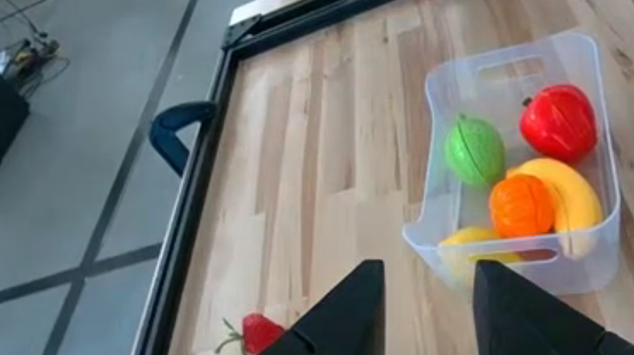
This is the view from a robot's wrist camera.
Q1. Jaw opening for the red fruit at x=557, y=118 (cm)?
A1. 5.9 centimeters

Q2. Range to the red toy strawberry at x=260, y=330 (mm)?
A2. 446 millimeters

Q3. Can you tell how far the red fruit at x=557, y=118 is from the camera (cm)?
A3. 42.4 centimeters

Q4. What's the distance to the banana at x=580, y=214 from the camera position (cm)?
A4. 38.4 centimeters

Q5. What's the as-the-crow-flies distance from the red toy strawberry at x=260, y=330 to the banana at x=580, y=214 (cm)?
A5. 26.2 centimeters

